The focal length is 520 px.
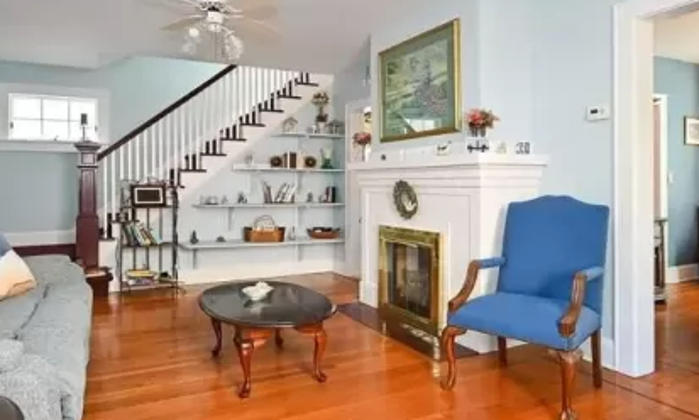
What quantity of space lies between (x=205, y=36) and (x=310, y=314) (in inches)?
105

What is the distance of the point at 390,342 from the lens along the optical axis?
11.5 feet

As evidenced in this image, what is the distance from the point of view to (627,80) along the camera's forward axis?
9.08 feet

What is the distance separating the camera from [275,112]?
238 inches

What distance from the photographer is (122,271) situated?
5.23 meters

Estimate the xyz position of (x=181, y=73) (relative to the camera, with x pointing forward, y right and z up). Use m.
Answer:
(6.76, -2.22, 1.82)

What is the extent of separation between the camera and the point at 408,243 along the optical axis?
365 cm

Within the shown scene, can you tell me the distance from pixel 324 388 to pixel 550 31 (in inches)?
99.7

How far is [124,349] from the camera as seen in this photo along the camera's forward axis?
11.0 ft

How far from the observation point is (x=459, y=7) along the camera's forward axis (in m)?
3.38

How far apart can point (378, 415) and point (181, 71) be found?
18.6 ft

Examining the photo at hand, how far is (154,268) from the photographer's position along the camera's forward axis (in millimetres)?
5612

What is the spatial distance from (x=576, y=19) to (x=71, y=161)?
18.5ft

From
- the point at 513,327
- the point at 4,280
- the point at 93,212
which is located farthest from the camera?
the point at 93,212

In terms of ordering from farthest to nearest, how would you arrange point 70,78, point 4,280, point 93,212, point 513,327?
1. point 70,78
2. point 93,212
3. point 4,280
4. point 513,327

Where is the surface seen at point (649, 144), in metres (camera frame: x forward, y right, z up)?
(2.77, 1.61, 0.36)

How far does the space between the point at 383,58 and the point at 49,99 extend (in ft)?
13.9

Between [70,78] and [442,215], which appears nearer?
[442,215]

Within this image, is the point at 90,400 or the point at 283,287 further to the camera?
the point at 283,287

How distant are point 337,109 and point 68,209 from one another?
3420 mm

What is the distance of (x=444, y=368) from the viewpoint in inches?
118

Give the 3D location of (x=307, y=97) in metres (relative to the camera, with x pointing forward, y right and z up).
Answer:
(6.21, -0.51, 1.38)

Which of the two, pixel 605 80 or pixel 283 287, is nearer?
pixel 605 80
